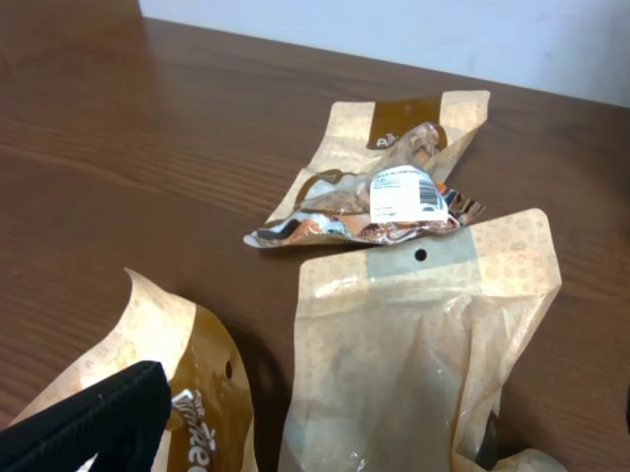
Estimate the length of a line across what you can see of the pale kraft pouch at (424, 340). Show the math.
Actual size ≈ 12.4 cm
Endpoints: (294, 340), (528, 340)
Apparent size = 528 − 294 = 234 px
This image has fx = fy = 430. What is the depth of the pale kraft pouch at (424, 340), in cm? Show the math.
Depth = focal length × actual size ÷ apparent size = 430 × 12.4 ÷ 234 = 22.8 cm
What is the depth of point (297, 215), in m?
0.296
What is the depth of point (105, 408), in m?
0.071
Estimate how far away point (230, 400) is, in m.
0.175
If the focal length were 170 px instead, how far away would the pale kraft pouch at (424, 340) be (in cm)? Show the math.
Depth = focal length × actual size ÷ apparent size = 170 × 12.4 ÷ 234 = 9.0 cm
